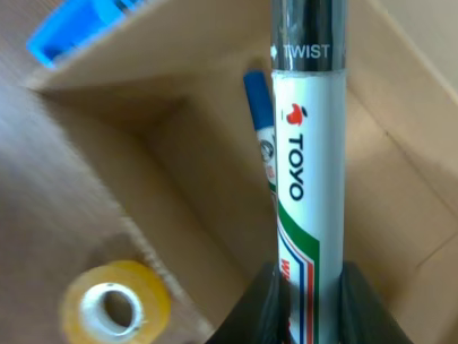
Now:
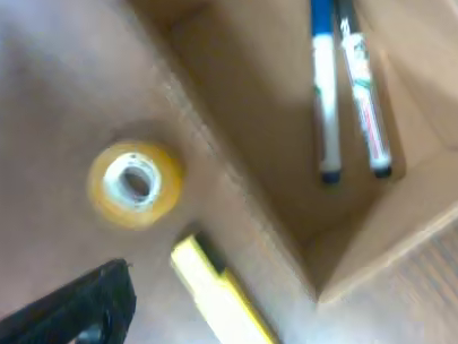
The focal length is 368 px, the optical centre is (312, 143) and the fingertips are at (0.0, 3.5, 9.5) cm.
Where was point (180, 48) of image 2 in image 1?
[159, 150]
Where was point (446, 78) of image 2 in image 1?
[453, 161]
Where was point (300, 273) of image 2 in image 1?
out of view
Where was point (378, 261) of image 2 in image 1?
out of view
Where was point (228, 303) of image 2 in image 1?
out of view
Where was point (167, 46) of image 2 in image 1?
[139, 156]
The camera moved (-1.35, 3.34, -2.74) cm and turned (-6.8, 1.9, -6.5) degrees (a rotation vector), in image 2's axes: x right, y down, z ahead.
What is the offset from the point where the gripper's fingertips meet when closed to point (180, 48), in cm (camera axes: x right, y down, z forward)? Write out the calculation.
In image 1: (159, 150)
Lens distortion: small
Corrected for the turn = (159, 150) rotated by (6.8, -1.9, 6.5) degrees = (146, 88)
Disparity in y = 88 - 48 = 40 px
Pixels from centre = 88 - 143 = -55 px
Depth = (focal length * move down - pixels from centre * move ahead) / disparity = (368 * 3.34 - (-55) * (-2.74)) / 40 = (1229.12 - 150.7) / 40 = 1078.42 / 40 = 27.0 cm
Right of the camera = (x - centre x) * depth / focal length = (180 - 312) * 27.0 / 368 = -9.7 cm
Down from the camera = (y - centre y) * depth / focal length = (48 - 143) * 27.0 / 368 = -7.0 cm
Offset = (right, down, depth) - fingertips = (-9.7, -7.0, 27.0) - (0.0, 3.5, 9.5) = (-9.7, -10.5, 17.5) cm
If I closed now, would that point be between the fingertips? no
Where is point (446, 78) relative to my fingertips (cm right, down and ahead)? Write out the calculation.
In image 1: (453, 161)
Lens distortion: small
Corrected for the turn = (453, 161) rotated by (6.8, -1.9, 6.5) degrees = (439, 132)
Disparity in y = 132 - 78 = 54 px
Pixels from centre = 132 - 143 = -11 px
Depth = (focal length * move down - pixels from centre * move ahead) / disparity = (368 * 3.34 - (-11) * (-2.74)) / 54 = (1229.12 - 30.14) / 54 = 1198.98 / 54 = 22.2 cm
Right of the camera = (x - centre x) * depth / focal length = (446 - 312) * 22.2 / 368 = 8.1 cm
Down from the camera = (y - centre y) * depth / focal length = (78 - 143) * 22.2 / 368 = -3.9 cm
Offset = (right, down, depth) - fingertips = (8.1, -3.9, 22.2) - (0.0, 3.5, 9.5) = (8.1, -7.4, 12.7) cm
If I closed now, would that point be between the fingertips? no
